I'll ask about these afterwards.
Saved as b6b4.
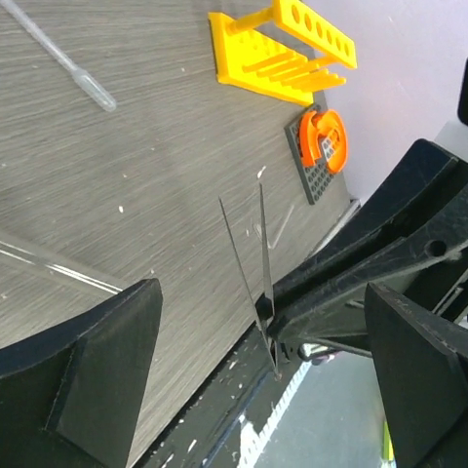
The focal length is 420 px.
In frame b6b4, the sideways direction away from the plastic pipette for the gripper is right.
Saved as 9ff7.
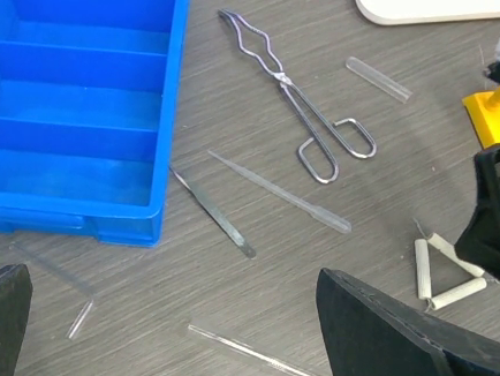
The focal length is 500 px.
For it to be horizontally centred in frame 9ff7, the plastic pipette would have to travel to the left.
